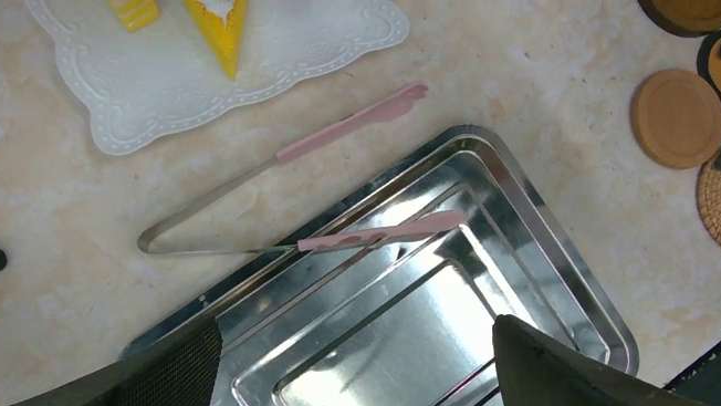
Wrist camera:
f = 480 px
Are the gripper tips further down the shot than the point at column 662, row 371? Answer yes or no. no
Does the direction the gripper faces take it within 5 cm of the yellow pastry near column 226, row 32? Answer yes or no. no
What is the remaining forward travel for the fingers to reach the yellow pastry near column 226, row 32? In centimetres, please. 25.6
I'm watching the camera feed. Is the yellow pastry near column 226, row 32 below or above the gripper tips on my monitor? above
